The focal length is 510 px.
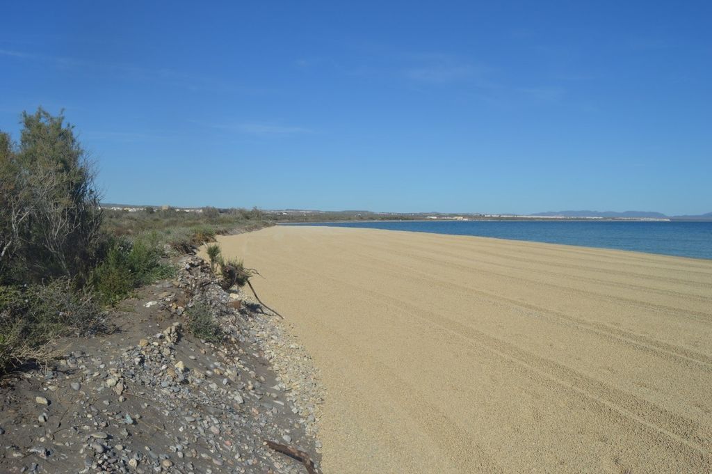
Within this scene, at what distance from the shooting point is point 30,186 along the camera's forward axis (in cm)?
743

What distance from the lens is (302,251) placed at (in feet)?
99.0

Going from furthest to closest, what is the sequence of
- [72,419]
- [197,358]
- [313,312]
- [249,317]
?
[313,312], [249,317], [197,358], [72,419]

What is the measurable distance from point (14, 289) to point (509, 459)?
19.7 ft

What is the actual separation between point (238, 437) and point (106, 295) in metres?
3.47

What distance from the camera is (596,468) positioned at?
532 cm

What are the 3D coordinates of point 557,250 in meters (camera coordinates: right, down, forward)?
(13.09, 0.86, 32.97)

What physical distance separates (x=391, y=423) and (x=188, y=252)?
453 inches

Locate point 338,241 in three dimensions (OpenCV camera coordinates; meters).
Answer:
(-1.36, 0.39, 40.69)

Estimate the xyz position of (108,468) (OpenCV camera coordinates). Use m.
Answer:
(-1.82, 1.70, 3.73)

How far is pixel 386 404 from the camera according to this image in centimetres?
689

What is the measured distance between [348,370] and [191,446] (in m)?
3.97

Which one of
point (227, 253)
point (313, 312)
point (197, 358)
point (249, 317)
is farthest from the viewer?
point (227, 253)

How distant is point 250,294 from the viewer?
1413cm

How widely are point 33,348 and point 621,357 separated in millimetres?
8951

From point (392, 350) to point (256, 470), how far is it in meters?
4.97

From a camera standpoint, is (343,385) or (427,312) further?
(427,312)

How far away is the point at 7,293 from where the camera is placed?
5.91 meters

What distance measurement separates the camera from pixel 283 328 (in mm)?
10812

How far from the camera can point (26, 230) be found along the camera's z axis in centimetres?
757

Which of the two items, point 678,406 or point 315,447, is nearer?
point 315,447

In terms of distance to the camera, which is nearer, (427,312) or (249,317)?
(249,317)

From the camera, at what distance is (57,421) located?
158 inches
